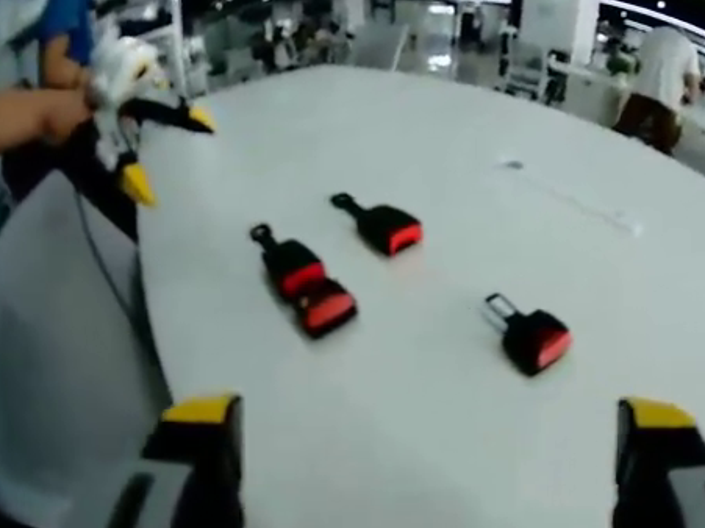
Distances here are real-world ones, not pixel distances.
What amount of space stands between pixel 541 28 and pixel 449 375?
4.202 metres

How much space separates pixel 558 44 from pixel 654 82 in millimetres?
1636

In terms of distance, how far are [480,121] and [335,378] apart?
758mm

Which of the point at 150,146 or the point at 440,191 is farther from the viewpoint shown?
the point at 150,146

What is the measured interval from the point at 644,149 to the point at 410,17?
198.09 inches

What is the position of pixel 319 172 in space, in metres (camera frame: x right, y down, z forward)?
(-0.059, -0.156, 0.554)

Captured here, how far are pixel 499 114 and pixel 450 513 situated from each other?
94.4cm

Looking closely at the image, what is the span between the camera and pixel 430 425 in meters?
0.222

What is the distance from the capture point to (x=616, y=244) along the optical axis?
0.351 metres

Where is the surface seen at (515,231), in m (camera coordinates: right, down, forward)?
(0.208, -0.042, 0.389)

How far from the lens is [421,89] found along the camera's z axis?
3.512 feet

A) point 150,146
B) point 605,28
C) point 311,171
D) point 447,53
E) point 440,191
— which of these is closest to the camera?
point 440,191

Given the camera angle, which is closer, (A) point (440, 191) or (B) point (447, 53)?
(A) point (440, 191)

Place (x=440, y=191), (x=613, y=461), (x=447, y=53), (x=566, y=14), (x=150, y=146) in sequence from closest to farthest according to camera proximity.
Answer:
1. (x=613, y=461)
2. (x=440, y=191)
3. (x=150, y=146)
4. (x=566, y=14)
5. (x=447, y=53)

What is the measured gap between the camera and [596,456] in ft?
0.558

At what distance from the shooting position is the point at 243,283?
1.187ft

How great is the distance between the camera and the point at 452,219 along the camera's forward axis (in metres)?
0.418

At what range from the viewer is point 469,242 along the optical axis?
0.378 meters

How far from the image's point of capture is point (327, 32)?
4571mm

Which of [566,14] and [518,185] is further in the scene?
[566,14]

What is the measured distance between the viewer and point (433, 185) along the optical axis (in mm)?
491

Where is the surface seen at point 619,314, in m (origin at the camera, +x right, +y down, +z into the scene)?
(0.281, 0.057, 0.266)

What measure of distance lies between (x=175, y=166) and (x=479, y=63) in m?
4.870
